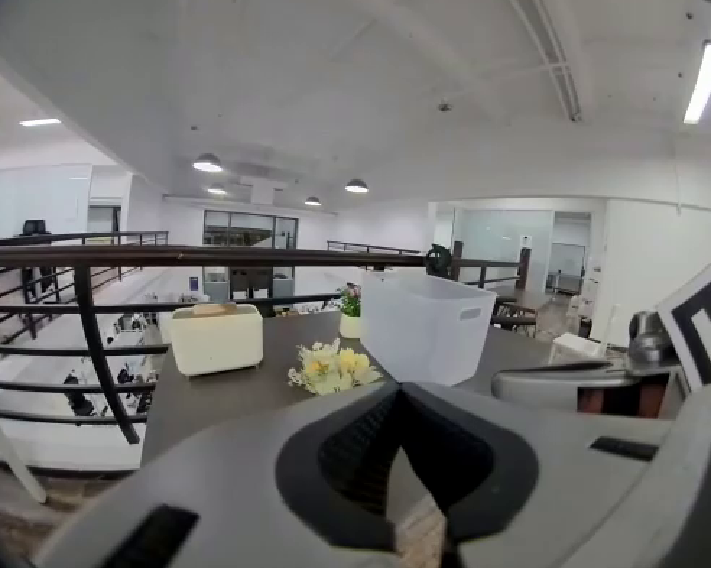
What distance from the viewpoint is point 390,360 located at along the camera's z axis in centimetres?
49.8

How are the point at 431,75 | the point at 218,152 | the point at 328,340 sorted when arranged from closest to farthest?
the point at 328,340
the point at 431,75
the point at 218,152

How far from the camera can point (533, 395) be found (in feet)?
0.328

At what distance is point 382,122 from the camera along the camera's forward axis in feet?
11.031

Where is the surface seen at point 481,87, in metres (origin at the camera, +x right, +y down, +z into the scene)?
(1.595, -2.675, 1.973)

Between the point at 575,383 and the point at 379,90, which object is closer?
the point at 575,383

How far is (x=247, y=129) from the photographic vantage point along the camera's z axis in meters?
3.696

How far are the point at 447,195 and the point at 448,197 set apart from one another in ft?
0.135

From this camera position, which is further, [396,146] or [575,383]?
[396,146]

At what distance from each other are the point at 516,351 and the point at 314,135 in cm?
496.8

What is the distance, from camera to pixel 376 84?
245.0 centimetres

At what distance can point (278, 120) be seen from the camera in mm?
3510

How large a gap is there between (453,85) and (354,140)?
7.855 feet

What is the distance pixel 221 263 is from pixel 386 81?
10.875 ft

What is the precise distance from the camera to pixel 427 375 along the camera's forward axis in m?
0.412

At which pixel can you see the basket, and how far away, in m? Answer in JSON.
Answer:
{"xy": [419, 331], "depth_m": 0.407}

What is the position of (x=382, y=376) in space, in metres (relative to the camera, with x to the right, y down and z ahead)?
(0.060, 0.223, 0.499)

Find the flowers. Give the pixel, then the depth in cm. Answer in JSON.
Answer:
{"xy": [331, 367], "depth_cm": 40.8}

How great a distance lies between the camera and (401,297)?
0.454m
